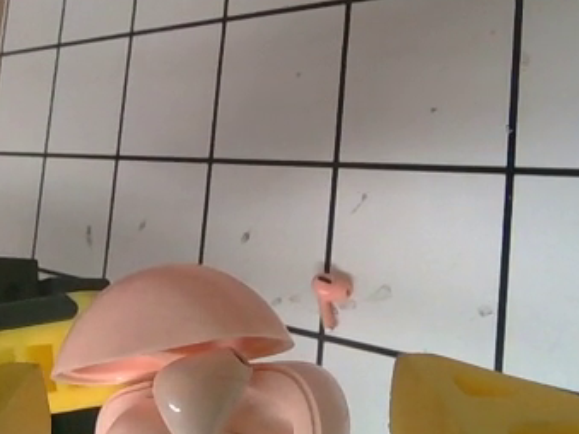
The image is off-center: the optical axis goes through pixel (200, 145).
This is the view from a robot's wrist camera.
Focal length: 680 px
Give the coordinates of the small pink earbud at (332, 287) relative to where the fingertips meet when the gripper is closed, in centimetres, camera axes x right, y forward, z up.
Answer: (7.2, 28.8, -4.6)
